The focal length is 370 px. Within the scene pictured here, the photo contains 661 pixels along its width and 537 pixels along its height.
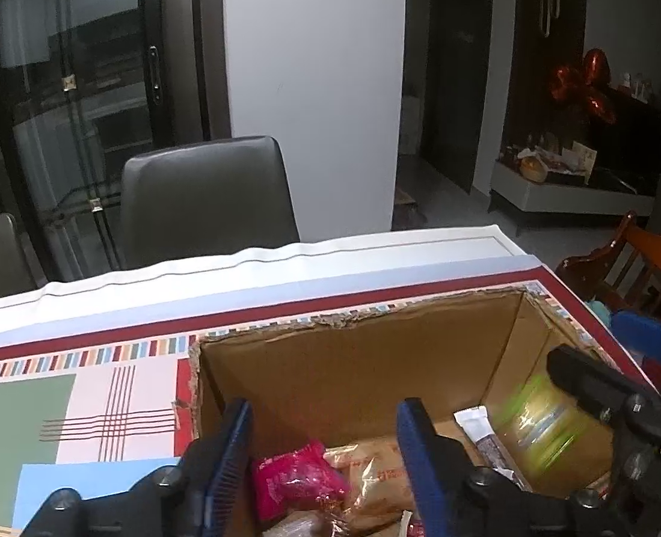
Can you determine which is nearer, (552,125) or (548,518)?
(548,518)

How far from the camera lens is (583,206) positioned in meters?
2.121

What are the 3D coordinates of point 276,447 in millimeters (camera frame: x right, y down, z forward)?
(-42, 138, 261)

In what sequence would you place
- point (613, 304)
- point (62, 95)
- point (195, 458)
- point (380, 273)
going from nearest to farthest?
point (195, 458), point (380, 273), point (613, 304), point (62, 95)

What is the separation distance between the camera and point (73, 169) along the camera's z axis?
3.770 ft

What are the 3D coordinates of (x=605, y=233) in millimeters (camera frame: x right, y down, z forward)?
(2138, -342, 2298)

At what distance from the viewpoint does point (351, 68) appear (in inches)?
43.91

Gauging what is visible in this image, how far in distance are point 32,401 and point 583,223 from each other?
3036 mm

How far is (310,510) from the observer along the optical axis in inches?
8.67

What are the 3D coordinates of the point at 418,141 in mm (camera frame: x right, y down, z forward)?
(854, -1256, 3396)

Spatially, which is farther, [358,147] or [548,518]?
[358,147]

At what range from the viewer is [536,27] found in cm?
172.9

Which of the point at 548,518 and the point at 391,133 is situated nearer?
the point at 548,518

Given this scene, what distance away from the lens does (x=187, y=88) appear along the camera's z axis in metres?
1.098

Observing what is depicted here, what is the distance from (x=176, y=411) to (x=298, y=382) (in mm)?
170

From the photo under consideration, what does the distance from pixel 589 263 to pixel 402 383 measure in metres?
0.649

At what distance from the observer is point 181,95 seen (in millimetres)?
1111

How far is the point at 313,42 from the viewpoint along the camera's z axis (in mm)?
1039

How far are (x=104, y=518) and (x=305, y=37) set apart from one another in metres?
1.256

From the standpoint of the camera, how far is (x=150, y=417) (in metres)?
0.310

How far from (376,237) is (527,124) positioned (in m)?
2.205

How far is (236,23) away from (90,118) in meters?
0.622

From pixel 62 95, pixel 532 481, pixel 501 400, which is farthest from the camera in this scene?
pixel 62 95
